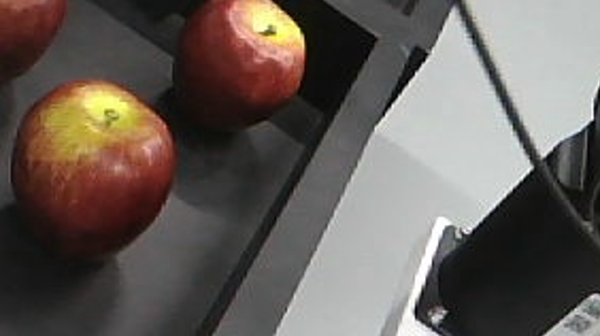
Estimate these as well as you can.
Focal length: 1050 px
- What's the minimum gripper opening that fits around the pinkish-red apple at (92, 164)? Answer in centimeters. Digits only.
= 7.9
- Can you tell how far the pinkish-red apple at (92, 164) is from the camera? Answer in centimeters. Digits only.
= 47.0
